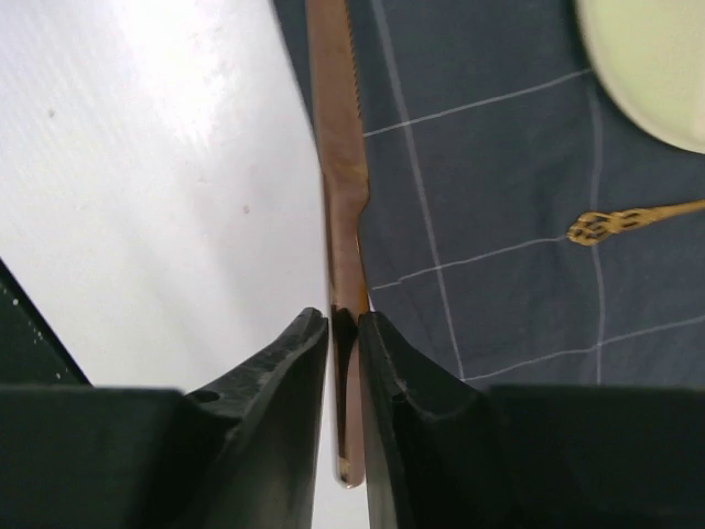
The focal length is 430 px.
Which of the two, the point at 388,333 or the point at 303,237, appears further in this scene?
the point at 303,237

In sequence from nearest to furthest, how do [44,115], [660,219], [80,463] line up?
[80,463] < [44,115] < [660,219]

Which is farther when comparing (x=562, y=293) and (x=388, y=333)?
(x=562, y=293)

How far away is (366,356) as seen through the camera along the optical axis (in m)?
0.103

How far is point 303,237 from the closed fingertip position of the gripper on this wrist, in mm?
104

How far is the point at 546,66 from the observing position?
0.207 meters

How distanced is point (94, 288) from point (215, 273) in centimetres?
7.3

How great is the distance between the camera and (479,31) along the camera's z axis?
0.656ft

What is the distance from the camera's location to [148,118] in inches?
8.39

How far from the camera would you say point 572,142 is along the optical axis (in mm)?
225

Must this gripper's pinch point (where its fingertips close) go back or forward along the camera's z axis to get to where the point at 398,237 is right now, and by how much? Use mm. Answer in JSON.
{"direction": "forward", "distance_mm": 97}

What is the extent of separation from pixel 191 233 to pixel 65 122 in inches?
3.15

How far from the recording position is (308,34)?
19.8cm

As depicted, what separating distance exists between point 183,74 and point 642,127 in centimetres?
22.6

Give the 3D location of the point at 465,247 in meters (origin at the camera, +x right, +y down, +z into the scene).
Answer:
(0.067, -0.008, 0.251)

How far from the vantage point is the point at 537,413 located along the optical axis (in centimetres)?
3.1

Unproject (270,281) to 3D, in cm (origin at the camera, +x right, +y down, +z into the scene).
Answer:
(-4.7, 1.2, 25.8)

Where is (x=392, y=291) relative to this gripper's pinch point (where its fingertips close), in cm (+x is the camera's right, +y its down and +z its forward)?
(2.9, 0.0, 11.4)

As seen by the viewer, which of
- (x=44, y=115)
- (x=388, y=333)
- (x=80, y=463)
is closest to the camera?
(x=80, y=463)

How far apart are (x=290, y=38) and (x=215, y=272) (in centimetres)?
13.3

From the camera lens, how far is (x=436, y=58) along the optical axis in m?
0.205

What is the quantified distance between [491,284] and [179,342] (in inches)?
7.84

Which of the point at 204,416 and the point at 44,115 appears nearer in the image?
the point at 204,416

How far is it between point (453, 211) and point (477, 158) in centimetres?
3.1

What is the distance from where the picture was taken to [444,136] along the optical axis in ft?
0.726

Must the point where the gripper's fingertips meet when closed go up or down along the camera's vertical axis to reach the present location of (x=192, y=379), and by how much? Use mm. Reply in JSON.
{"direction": "down", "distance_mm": 61}

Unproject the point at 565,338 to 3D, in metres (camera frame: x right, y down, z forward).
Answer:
(0.143, 0.051, 0.284)
